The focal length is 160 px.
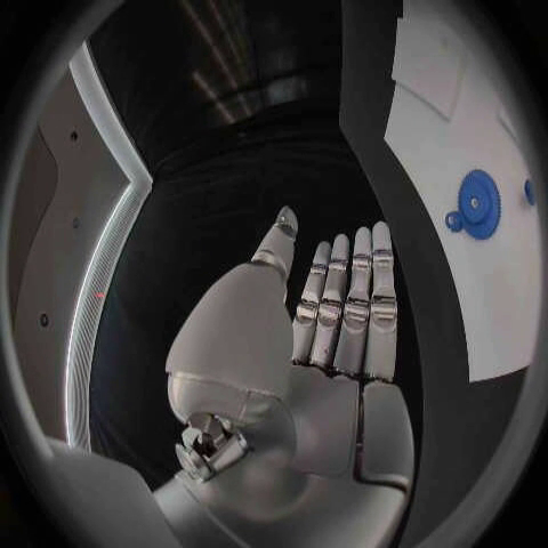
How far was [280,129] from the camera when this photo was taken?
981 mm

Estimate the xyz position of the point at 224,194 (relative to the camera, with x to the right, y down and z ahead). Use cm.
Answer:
(-35.9, -44.3, 98.6)

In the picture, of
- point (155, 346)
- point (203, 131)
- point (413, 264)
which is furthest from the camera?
point (203, 131)

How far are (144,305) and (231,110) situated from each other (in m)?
1.263

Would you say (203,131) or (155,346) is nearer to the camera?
(155,346)

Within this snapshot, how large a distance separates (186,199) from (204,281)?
67.0 centimetres

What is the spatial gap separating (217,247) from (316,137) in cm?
96.3

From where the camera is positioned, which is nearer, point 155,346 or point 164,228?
point 155,346

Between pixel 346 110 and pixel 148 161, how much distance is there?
1.800 m

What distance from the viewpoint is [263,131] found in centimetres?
100.1

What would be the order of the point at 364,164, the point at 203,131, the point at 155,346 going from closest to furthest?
the point at 364,164, the point at 155,346, the point at 203,131

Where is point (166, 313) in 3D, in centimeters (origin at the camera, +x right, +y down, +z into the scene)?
(-66.7, 18.6, 79.4)

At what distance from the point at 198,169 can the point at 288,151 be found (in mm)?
806

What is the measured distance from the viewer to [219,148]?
112.0cm

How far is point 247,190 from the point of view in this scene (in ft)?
3.127

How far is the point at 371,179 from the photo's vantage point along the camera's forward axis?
31.5cm

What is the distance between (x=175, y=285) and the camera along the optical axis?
0.838m

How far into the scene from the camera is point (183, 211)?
1.037m

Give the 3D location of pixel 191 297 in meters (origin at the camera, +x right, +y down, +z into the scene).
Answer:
(-0.475, 0.100, 0.790)

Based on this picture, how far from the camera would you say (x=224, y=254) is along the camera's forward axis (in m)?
0.829

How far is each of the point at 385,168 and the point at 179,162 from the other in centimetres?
164.9

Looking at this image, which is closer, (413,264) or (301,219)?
(413,264)

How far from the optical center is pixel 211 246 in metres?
0.866
